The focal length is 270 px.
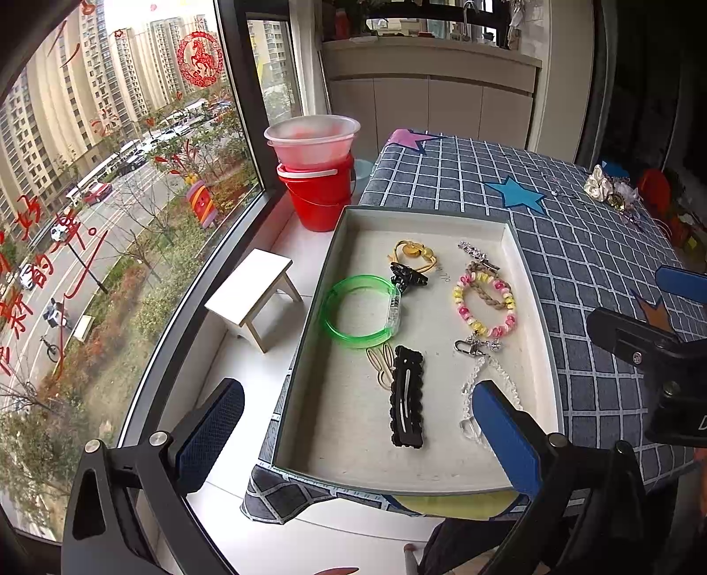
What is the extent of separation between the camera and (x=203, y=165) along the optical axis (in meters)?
0.777

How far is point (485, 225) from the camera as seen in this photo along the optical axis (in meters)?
0.295

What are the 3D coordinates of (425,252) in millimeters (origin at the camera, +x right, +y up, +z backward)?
(75, 55, -290)

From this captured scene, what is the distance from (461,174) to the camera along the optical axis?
0.434 metres

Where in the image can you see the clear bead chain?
(491, 376)

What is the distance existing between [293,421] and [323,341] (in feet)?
0.259

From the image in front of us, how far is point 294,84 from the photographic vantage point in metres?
1.106

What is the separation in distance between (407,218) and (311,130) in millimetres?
1076

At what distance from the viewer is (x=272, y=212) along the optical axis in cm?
117.4

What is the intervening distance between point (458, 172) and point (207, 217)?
84.9 cm

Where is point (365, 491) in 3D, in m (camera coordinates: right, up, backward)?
(0.005, -0.117, -0.140)

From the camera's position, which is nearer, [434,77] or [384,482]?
[384,482]

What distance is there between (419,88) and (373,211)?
4.194 feet

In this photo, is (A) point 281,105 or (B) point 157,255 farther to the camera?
(A) point 281,105

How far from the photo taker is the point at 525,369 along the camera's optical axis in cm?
20.9

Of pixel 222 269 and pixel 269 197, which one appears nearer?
pixel 222 269

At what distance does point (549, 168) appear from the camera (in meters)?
0.470

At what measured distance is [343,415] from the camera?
0.202 meters
